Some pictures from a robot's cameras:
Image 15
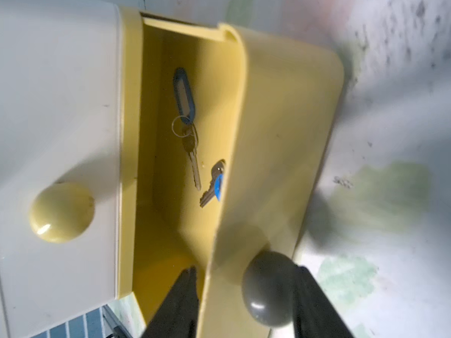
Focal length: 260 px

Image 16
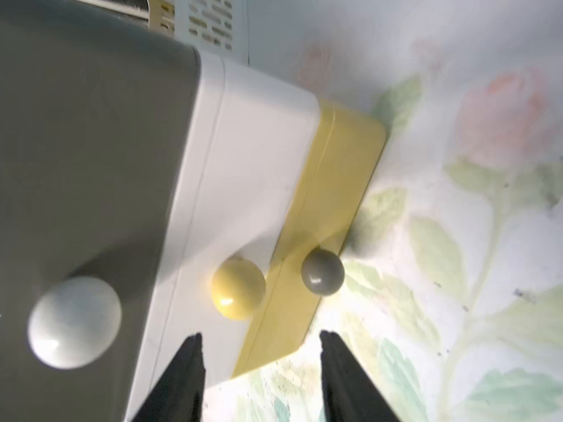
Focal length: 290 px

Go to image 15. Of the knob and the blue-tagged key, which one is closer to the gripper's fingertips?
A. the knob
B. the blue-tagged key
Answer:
A. the knob
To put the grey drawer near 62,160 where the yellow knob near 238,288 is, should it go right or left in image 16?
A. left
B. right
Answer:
B. right
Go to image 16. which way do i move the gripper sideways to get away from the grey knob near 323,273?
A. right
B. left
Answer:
B. left
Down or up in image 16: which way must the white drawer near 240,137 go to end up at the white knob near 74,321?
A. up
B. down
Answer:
B. down
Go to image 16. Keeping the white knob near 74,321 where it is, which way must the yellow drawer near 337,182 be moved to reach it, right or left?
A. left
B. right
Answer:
A. left
